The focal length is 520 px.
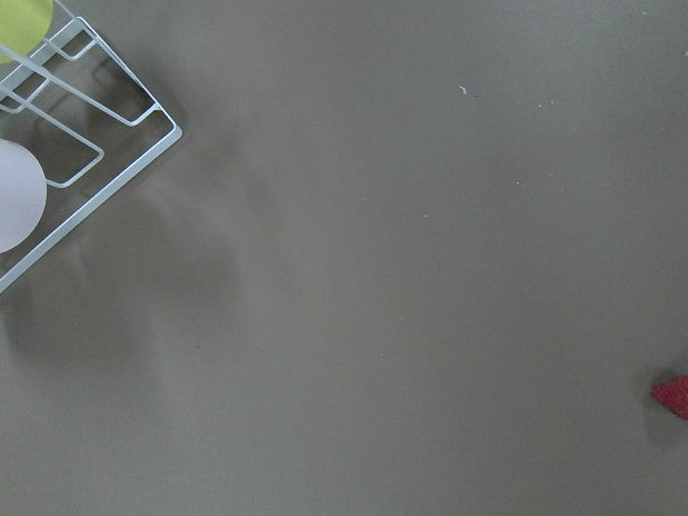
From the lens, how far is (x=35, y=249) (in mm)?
403

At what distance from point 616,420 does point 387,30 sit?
0.345m

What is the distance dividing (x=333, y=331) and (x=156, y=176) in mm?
190

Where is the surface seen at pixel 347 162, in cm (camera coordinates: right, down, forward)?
(0.3, -7.5, 40.8)

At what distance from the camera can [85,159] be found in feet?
1.378

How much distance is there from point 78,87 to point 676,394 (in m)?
0.513

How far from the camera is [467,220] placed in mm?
396

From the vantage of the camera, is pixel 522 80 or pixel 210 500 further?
pixel 522 80

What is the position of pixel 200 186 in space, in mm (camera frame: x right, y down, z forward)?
(-115, -57, 413)

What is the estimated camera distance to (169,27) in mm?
432

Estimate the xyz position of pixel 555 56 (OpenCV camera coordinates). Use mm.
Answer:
(167, -159, 409)

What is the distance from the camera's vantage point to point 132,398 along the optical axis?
39.4cm

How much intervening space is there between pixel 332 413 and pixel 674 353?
0.824 feet

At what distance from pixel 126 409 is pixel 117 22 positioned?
319 mm

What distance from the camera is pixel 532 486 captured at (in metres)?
0.369

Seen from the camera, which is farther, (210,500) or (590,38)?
(590,38)

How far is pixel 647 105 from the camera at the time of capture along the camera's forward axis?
399mm

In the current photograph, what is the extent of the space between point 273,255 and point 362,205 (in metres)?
0.079

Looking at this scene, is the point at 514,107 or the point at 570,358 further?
the point at 514,107

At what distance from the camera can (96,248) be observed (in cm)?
41.2

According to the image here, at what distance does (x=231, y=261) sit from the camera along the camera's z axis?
0.403 metres
